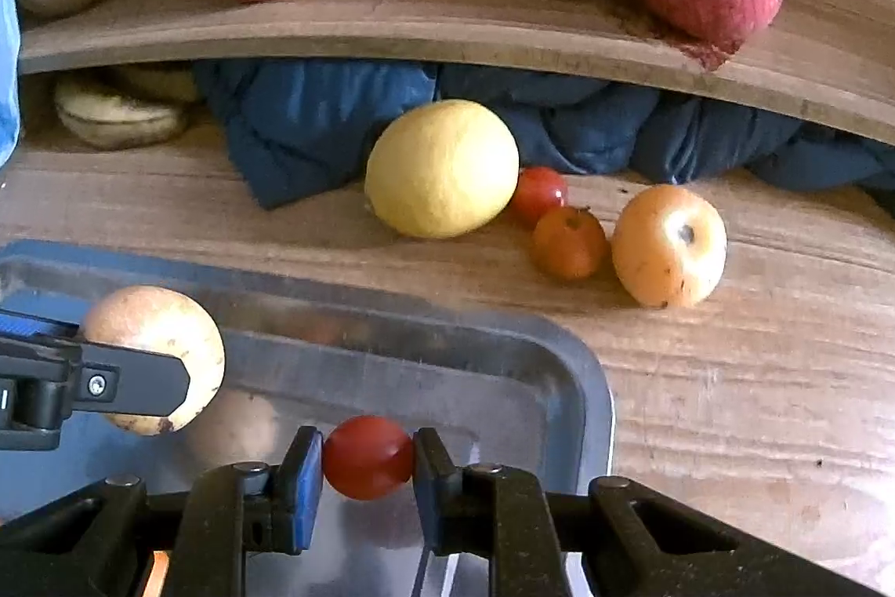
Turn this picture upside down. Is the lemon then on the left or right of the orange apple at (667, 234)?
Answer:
right
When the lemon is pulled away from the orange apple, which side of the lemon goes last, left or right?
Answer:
right
